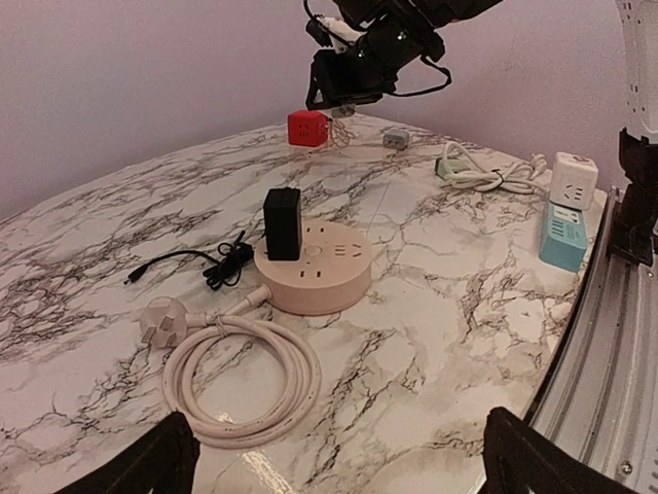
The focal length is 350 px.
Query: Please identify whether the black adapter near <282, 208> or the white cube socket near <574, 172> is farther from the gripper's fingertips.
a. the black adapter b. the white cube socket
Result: b. the white cube socket
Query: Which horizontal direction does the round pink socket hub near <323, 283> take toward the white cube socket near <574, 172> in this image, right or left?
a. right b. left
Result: a. right
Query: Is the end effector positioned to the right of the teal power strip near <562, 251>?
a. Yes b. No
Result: b. No
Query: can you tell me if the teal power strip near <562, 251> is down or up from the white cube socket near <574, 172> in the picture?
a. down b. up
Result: a. down
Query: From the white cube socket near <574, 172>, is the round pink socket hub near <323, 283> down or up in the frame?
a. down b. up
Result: a. down
